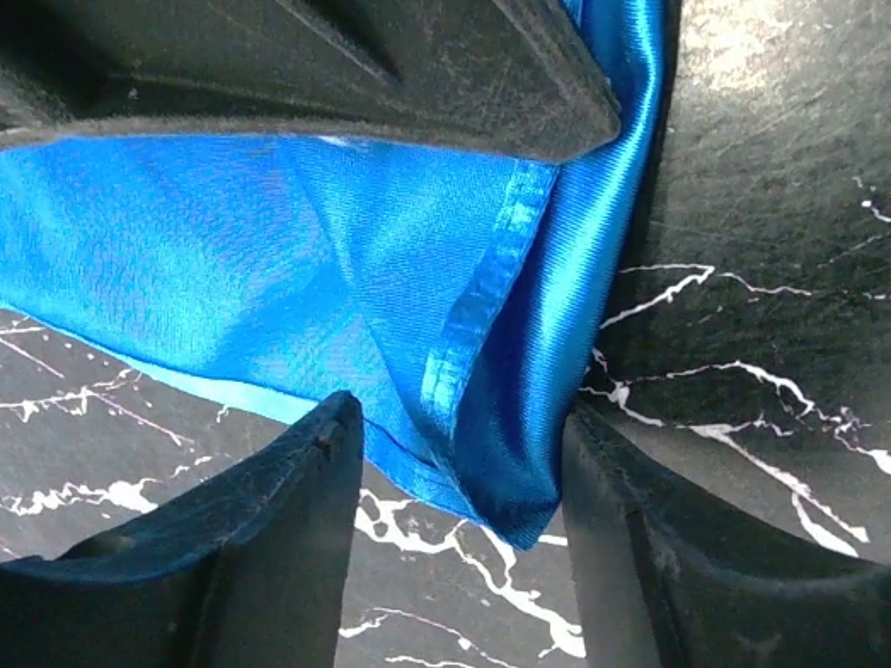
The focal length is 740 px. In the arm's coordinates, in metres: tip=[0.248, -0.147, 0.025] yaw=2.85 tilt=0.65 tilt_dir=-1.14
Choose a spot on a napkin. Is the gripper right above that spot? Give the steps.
Napkin: at (271, 263)
Going straight down, the gripper lands at: (456, 407)
Gap right in the image ≈ -0.057 m
Gap up in the image ≈ 0.017 m
Image right, in the arm's axes = (cos(yaw), sin(yaw)) = (cos(2.85), sin(2.85)) = (-0.958, 0.287)
Image up, in the arm's axes = (-sin(yaw), cos(yaw)) = (-0.287, -0.958)
Move = gap right × image right + gap up × image up = -0.057 × (-0.958, 0.287) + 0.017 × (-0.287, -0.958) = (0.050, -0.033) m
New position = tip + move = (0.248, -0.147) + (0.050, -0.033) = (0.298, -0.180) m
Length of the move = √(0.050² + (-0.033)²) = 0.060 m
Lined up (within 0.02 m)? 0.060 ≥ 0.02, so no
